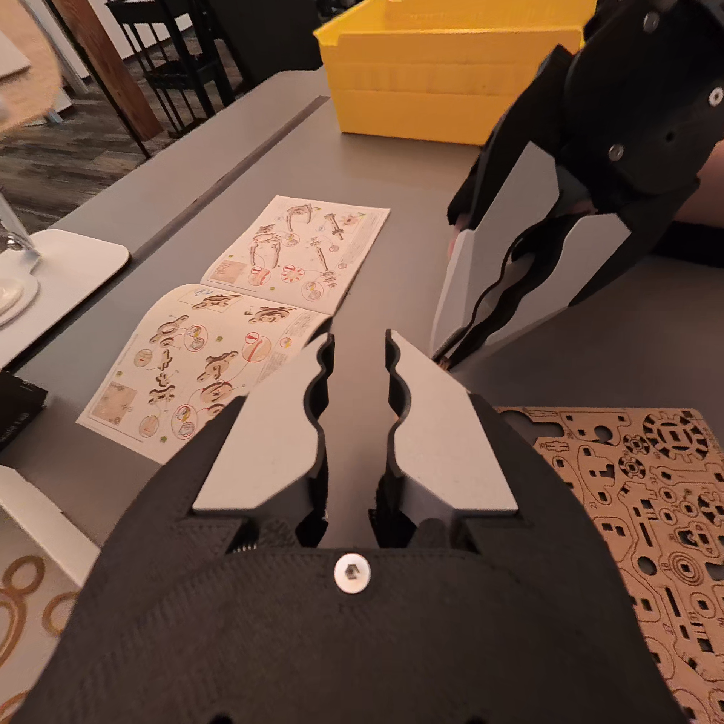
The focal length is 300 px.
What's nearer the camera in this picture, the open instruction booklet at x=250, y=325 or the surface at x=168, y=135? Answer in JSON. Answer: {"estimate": "open instruction booklet at x=250, y=325"}
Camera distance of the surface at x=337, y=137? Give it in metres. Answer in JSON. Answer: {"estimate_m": 0.43}
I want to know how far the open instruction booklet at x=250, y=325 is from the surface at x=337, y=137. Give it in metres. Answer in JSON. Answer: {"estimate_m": 0.36}
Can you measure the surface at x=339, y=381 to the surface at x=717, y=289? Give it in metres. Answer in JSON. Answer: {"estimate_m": 0.29}
